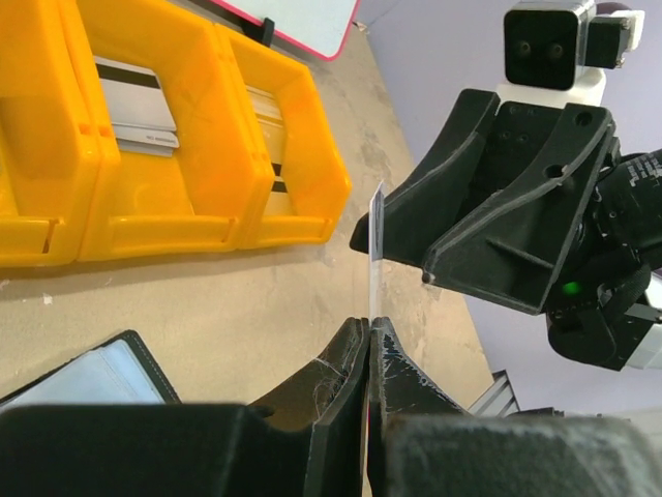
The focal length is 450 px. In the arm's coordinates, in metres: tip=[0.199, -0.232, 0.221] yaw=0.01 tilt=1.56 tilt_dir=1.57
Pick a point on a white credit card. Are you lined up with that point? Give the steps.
White credit card: pixel (139, 108)
Where the gripper would land, going straight down: (73, 450)
Gap right in the image ≈ -0.071 m (as if seen from straight overhead; perspective puts the point's pixel right of the landing spot)
Gap up in the image ≈ 0.232 m
Image right, in the arm's axes = (cos(yaw), sin(yaw)) = (cos(0.01), sin(0.01)) = (1.000, 0.010)
Image up, in the arm's axes = (-sin(yaw), cos(yaw)) = (-0.010, 1.000)
Move = gap right × image right + gap up × image up = -0.071 × (1.000, 0.010) + 0.232 × (-0.010, 1.000) = (-0.073, 0.231) m
New position = tip + move = (0.199, -0.232) + (-0.073, 0.231) = (0.126, -0.001) m
Length of the move = √((-0.073)² + 0.231²) = 0.242 m
Lined up (within 0.02 m)? 0.242 ≥ 0.02, so no
